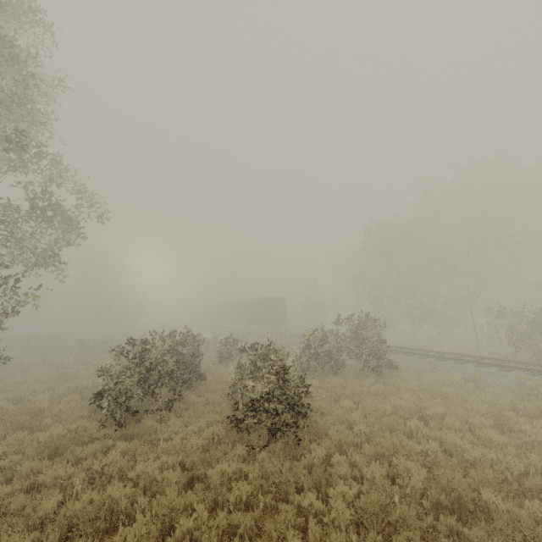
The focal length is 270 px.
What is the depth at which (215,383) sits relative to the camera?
13547 millimetres

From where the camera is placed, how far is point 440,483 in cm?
521

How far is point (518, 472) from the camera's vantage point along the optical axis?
567 centimetres

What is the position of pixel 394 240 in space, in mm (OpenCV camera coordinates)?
(14060, -3430, 30922)

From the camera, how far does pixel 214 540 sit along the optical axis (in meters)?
4.39

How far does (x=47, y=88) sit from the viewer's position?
10.1 meters

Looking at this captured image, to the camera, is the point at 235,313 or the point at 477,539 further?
the point at 235,313

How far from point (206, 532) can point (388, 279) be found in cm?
3000

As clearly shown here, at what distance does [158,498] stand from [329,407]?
6.48 meters

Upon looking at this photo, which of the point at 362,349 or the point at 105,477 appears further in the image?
the point at 362,349

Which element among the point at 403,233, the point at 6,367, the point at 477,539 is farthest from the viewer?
the point at 403,233

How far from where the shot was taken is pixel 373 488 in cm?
538

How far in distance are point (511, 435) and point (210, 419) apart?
8889mm

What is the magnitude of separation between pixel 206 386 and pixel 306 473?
25.5 feet

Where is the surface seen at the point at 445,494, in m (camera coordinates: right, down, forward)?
(3.31, 4.22, 5.13)

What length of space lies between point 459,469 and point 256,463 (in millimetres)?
4554

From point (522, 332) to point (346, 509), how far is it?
659 inches

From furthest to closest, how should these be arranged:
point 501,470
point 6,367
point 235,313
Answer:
1. point 235,313
2. point 6,367
3. point 501,470

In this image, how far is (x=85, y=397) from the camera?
1216 cm

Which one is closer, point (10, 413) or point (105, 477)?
point (105, 477)

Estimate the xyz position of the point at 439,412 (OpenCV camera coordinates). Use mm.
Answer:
(5447, 4596, 8781)
